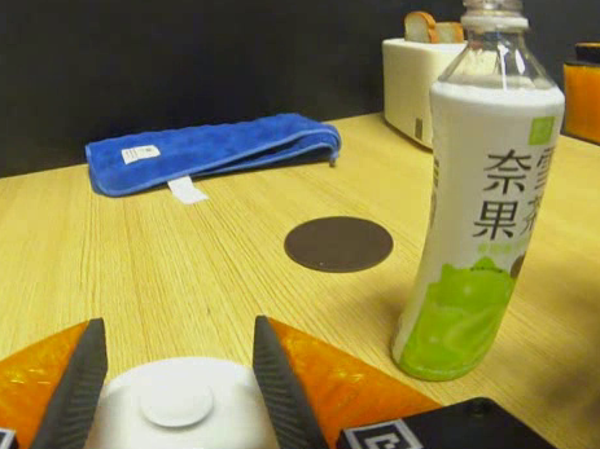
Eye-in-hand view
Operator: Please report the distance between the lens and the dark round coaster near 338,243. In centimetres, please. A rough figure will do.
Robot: The camera is 37 centimetres from the dark round coaster near 338,243.
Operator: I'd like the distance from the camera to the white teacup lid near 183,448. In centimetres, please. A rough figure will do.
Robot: It's about 12 centimetres away.
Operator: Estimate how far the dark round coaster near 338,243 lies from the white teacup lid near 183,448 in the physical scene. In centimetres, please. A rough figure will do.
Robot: My estimate is 27 centimetres.
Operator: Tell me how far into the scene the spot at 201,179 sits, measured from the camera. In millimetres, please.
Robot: Looks like 520 millimetres.
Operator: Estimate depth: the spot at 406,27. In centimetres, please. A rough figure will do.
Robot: Roughly 54 centimetres.
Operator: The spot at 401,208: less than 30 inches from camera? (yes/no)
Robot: Yes
